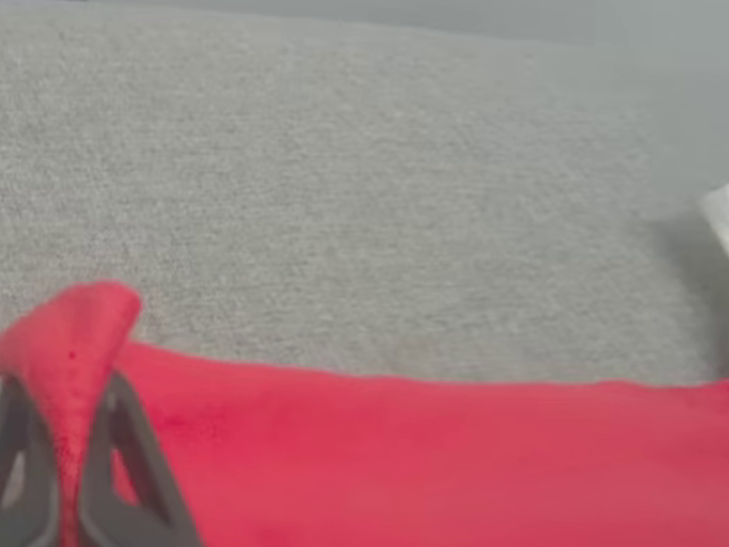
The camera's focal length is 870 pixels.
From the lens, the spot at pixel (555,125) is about 38.0 cm away.
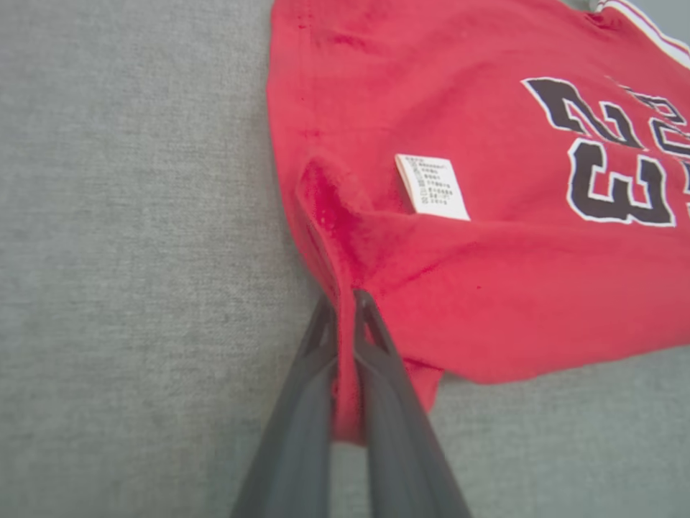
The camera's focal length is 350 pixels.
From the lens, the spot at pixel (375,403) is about 7.0 cm away.
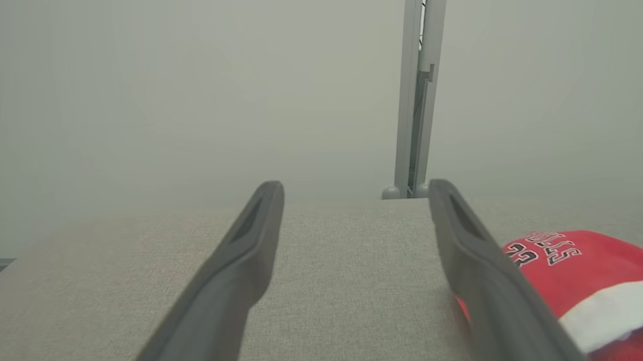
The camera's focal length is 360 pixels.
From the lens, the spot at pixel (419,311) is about 29.9 cm away.
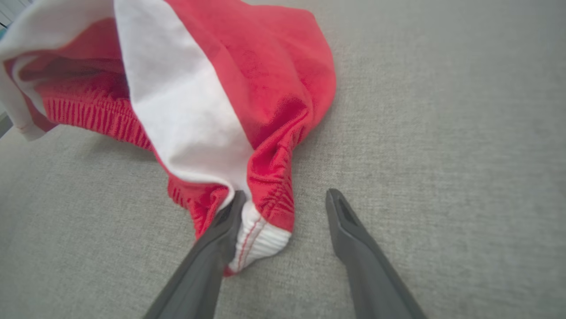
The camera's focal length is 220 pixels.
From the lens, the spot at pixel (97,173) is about 16.9 cm away.
